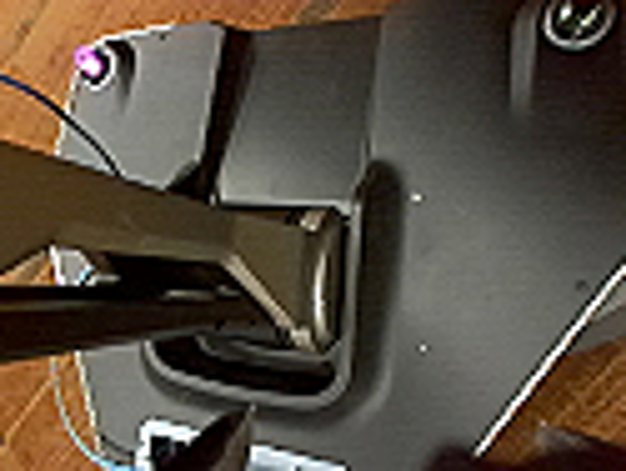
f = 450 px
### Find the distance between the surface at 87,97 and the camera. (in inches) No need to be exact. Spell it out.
twenty-three inches

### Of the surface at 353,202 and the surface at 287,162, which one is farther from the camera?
the surface at 287,162

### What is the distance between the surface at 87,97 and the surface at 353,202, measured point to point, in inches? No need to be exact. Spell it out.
fifteen inches

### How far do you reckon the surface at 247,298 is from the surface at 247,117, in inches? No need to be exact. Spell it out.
eleven inches

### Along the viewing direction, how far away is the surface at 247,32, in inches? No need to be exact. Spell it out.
twenty-two inches

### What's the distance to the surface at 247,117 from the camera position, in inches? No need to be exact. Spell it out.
twenty-one inches

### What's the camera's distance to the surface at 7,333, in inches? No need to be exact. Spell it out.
seven inches

